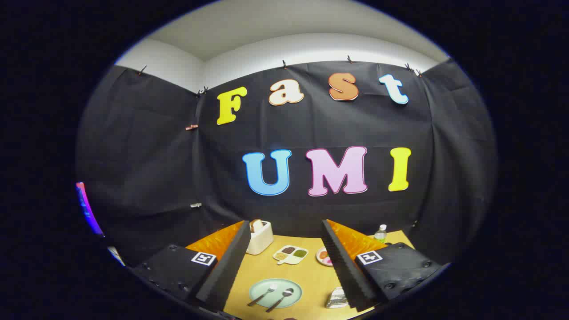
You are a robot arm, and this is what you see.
For this image, determine the depth of point (295, 198). [cm] Write numbers in words.

Eighty-four centimetres

Tell me how far it is between point (182, 227) and point (194, 205). [cm] Write numbers in words.

Twenty-two centimetres

Checking: how far is point (295, 198) from point (271, 201) (cm)? Write numbers in words.

Fifteen centimetres

Estimate how far from the lens point (175, 136) is. [cm] Write numbers in words.

Seventy-eight centimetres

distance from camera to point (195, 95) (cm)? Write numbers in words.

Ninety-two centimetres

What's the depth to point (271, 201) (cm)? Write numbers in words.

Eighty-seven centimetres

